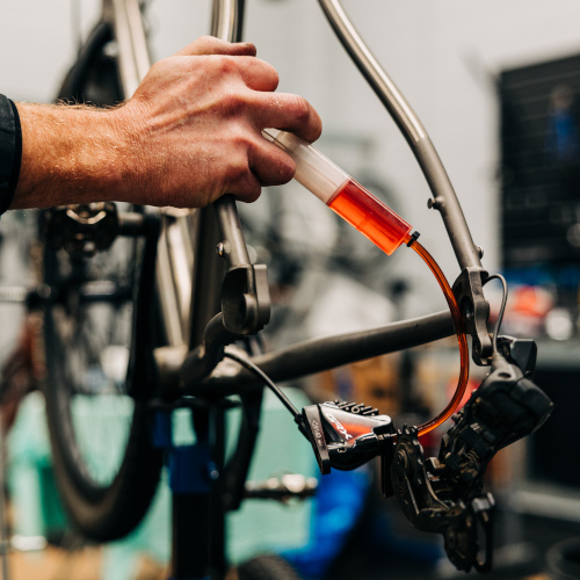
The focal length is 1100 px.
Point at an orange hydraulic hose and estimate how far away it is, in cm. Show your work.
Location: (461, 339)
Edges: (414, 239), (451, 413)
Size in the image = sqrt((451 - 414)^2 + (413 - 239)^2) = 178 px
Real size: about 11.3 cm
Depth = focal length * real size / size in the image = 1100 * 11.3 / 178 = 69.8 cm
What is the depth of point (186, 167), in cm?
71.9
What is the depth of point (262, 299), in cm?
67.4
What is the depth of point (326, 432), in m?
0.69
